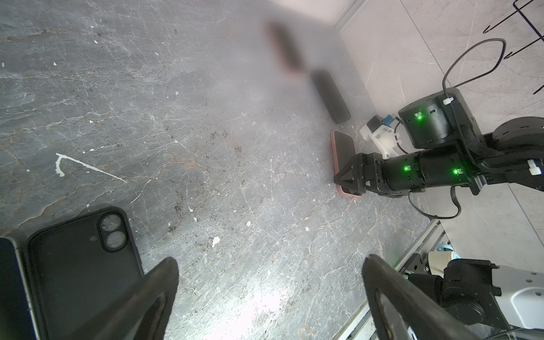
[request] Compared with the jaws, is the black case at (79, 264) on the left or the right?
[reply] left
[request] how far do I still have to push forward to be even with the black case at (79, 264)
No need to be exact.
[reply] 60 mm
